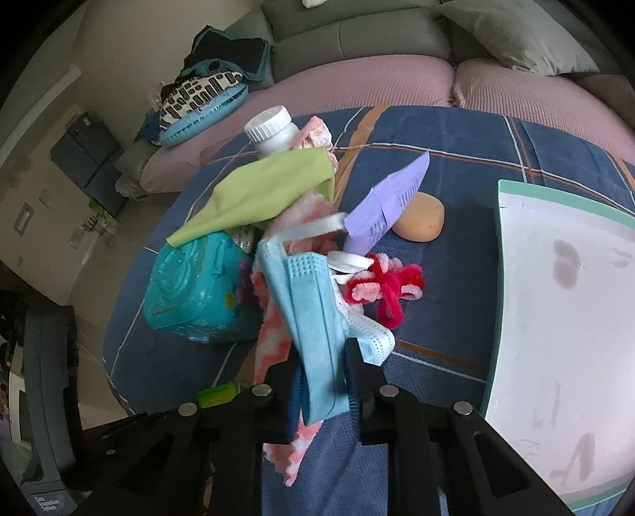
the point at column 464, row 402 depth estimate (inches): 2.6
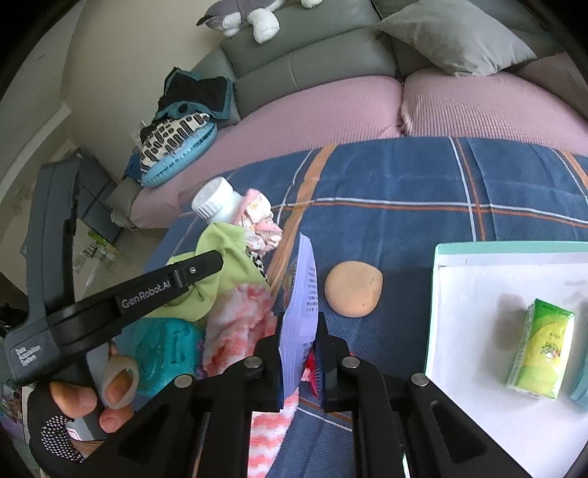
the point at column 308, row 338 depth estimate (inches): 3.7
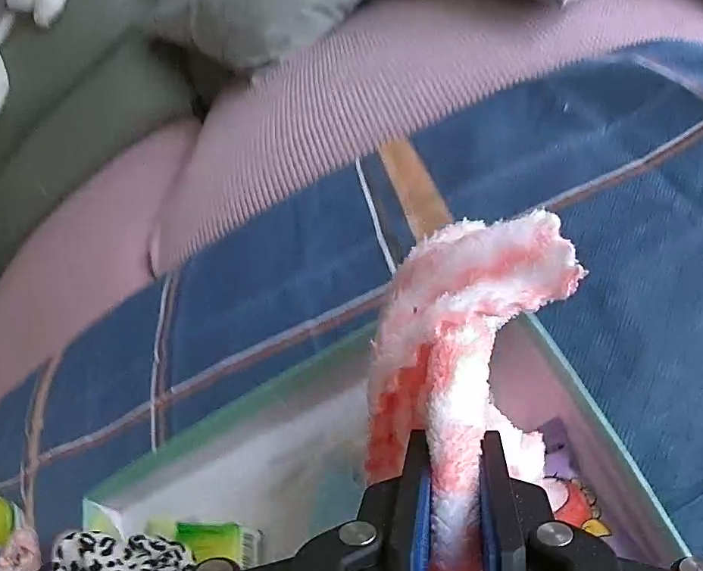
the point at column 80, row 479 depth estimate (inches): 12.3
